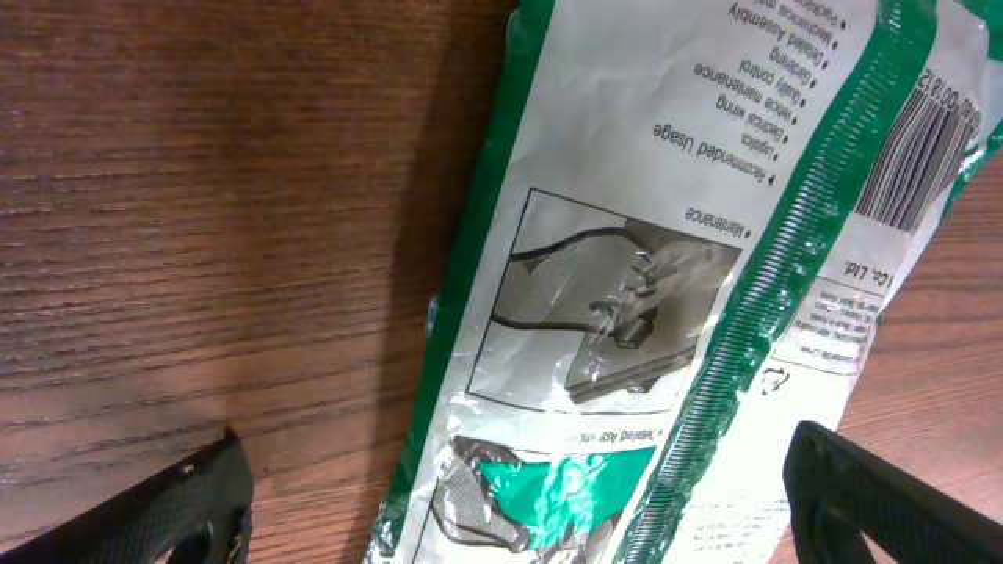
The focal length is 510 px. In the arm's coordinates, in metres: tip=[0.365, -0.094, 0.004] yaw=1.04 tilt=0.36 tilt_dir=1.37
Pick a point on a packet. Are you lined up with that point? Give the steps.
Packet: pixel (740, 143)
Going straight down, the gripper lands at: (492, 451)
Error right in the picture ~ 0.049 m
Error up in the picture ~ 0.058 m
Picture right, in the arm's axes = (cos(yaw), sin(yaw)) = (cos(1.04), sin(1.04)) = (0.506, 0.862)
Picture up, in the arm's axes = (-sin(yaw), cos(yaw)) = (-0.862, 0.506)
Move = error right * picture right + error up * picture up = 0.049 * (0.506, 0.862) + 0.058 * (-0.862, 0.506) = (-0.025, 0.072) m
New position = tip + move = (0.365, -0.094) + (-0.025, 0.072) = (0.340, -0.022) m
Distance to move = sqrt((-0.025)**2 + 0.072**2) = 0.076 m
Lined up (within 0.02 m)? 0.076 >= 0.02, so no
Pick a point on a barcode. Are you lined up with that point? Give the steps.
Barcode: pixel (914, 171)
Going straight down, the gripper lands at: (492, 451)
Error right in the picture ~ 0.100 m
Error up in the picture ~ 0.051 m
Picture right, in the arm's axes = (cos(yaw), sin(yaw)) = (cos(1.04), sin(1.04)) = (0.506, 0.862)
Picture up, in the arm's axes = (-sin(yaw), cos(yaw)) = (-0.862, 0.506)
Move = error right * picture right + error up * picture up = 0.100 * (0.506, 0.862) + 0.051 * (-0.862, 0.506) = (0.007, 0.112) m
New position = tip + move = (0.365, -0.094) + (0.007, 0.112) = (0.372, 0.018) m
Distance to move = sqrt(0.007**2 + 0.112**2) = 0.112 m
Lined up (within 0.02 m)? 0.112 >= 0.02, so no
